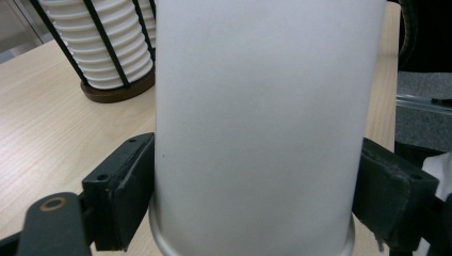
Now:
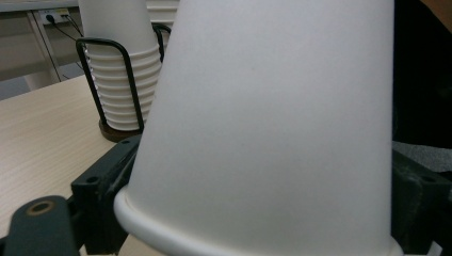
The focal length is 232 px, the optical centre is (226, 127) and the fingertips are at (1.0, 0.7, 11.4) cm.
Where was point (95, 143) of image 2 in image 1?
[81, 106]
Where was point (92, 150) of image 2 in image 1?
[78, 114]
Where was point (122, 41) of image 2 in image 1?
out of view
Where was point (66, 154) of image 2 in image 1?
[51, 121]
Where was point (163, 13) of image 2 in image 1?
out of view
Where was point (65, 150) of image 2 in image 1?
[50, 117]
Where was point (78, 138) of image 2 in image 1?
[61, 103]
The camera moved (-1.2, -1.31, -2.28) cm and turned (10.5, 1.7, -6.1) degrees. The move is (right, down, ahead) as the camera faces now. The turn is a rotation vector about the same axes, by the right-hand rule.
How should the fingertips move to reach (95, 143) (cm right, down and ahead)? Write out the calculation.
In image 1: (81, 106)
Lens distortion: small
Without the rotation = (81, 106) rotated by (-10.5, -1.7, 6.1) degrees = (73, 133)
Disparity in x = 73 - 95 = -22 px
Pixels from centre = 73 - 226 = -153 px
Depth = (focal length * move right - pixels from centre * move ahead) / disparity = (232 * (-1.2) - (-153) * (-2.28)) / (-22) = (-278.4 - 348.84) / (-22) = -627.24 / (-22) = 28.5 cm
Right of the camera = (x - centre x) * depth / focal length = (95 - 226) * 28.5 / 232 = -16.1 cm
Down from the camera = (y - centre y) * depth / focal length = (143 - 127) * 28.5 / 232 = 2.0 cm
From the fingertips = (right, down, depth) - fingertips = (-16.1, 2.0, 28.5) - (1.0, 0.7, 11.4) = (-17.1, 1.3, 17.1) cm
Between the fingers? no
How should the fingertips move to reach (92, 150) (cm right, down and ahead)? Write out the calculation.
In image 1: (78, 114)
Lens distortion: small
Without the rotation = (78, 114) rotated by (-10.5, -1.7, 6.1) degrees = (68, 140)
Disparity in x = 68 - 92 = -24 px
Pixels from centre = 68 - 226 = -158 px
Depth = (focal length * move right - pixels from centre * move ahead) / disparity = (232 * (-1.2) - (-158) * (-2.28)) / (-24) = (-278.4 - 360.24) / (-24) = -638.64 / (-24) = 26.6 cm
Right of the camera ≈ -15.5 cm
Down from the camera ≈ 2.7 cm
From the fingertips = (right, down, depth) - fingertips = (-15.5, 2.7, 26.6) - (1.0, 0.7, 11.4) = (-16.5, 2.0, 15.2) cm
Between the fingers? no
